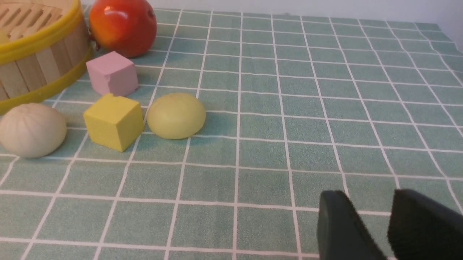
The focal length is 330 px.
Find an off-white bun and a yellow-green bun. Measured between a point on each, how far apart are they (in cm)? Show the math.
Off-white bun: at (32, 129), depth ≈ 27.5 cm
Yellow-green bun: at (175, 115), depth ≈ 30.2 cm
Offset in the image plane ≈ 11.5 cm
Depth offset = 30.2 − 27.5 = 2.7 cm
Straight-line distance = √(offset in the image plane² + depth offset²) = √(11.5² + 2.7²) = 11.8 cm
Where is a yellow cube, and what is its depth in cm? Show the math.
Location: (113, 121)
Edge pixels: (85, 111), (142, 131)
Apparent size = √((142 − 85)² + (131 − 111)²) = 60 px
Physical size ≈ 5.5 cm
Distance = focal length × physical size ÷ apparent size = 330 × 5.5 ÷ 60 = 30.2 cm
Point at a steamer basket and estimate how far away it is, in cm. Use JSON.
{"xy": [40, 68], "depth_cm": 33.7}
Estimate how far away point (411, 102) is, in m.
0.40
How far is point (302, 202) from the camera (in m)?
0.28
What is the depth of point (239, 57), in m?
0.45
